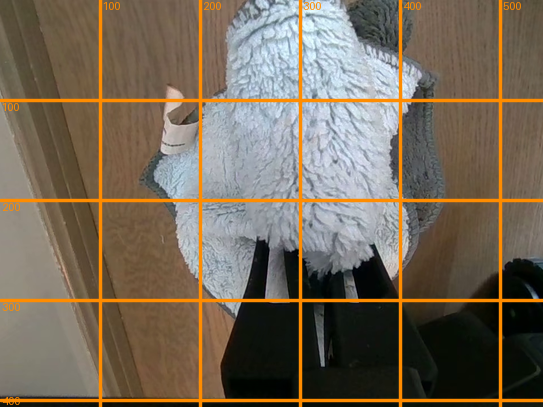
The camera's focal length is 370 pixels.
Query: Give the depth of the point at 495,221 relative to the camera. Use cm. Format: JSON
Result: {"answer_cm": 46.3}
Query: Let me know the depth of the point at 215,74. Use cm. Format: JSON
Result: {"answer_cm": 40.9}
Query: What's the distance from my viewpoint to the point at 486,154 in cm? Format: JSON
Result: {"answer_cm": 43.4}
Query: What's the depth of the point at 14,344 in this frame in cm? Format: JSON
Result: {"answer_cm": 40.4}
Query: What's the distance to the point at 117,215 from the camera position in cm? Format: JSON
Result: {"answer_cm": 47.5}
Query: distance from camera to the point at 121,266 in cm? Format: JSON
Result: {"answer_cm": 50.3}
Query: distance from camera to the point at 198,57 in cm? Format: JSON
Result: {"answer_cm": 40.2}
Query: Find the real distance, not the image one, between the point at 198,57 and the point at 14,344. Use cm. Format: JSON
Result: {"answer_cm": 37.6}
